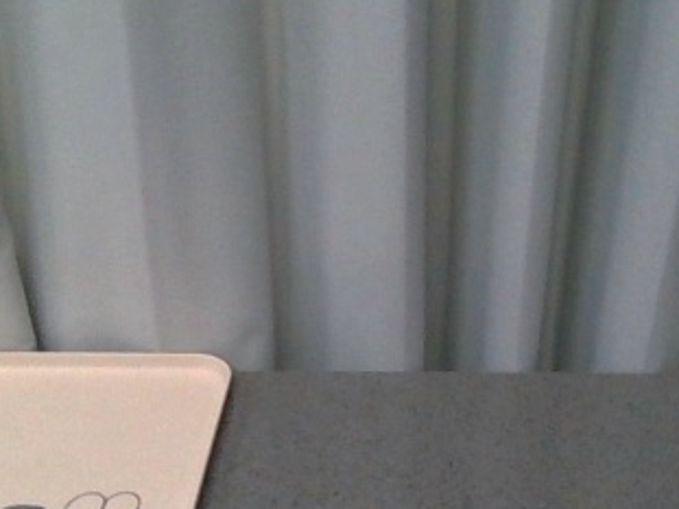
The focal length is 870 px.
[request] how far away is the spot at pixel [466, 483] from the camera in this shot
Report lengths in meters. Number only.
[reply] 0.561
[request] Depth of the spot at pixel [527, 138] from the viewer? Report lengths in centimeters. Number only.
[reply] 63.2
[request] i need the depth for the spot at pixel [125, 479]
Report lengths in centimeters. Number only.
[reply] 56.8
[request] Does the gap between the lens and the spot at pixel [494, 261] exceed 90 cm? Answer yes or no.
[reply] No
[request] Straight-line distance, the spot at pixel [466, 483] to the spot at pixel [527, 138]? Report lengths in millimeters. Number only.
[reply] 248
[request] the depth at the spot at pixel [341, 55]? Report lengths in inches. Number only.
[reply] 24.0
